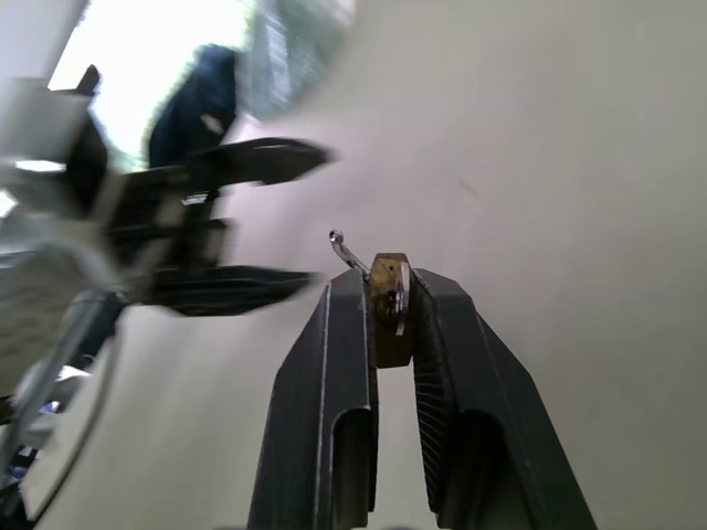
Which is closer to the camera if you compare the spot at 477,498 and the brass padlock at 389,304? the spot at 477,498
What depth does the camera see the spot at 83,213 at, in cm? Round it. 17cm
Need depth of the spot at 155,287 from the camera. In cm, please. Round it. 20cm
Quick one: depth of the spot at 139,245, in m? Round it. 0.20m
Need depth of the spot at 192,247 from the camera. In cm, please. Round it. 21cm
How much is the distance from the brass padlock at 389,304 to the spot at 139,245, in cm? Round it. 15cm
